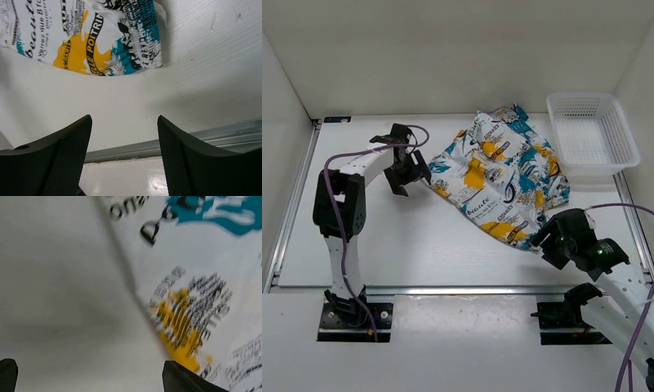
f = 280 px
<question>How far ahead of the fingertips, along the gripper's axis, is the printed cloth at [243, 291]? I need it in m. Format: JSON</question>
<answer>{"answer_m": 0.069}</answer>
<question>is the printed cloth at [243, 291] more right than the gripper fingers
Format: JSON</question>
<answer>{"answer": true}</answer>
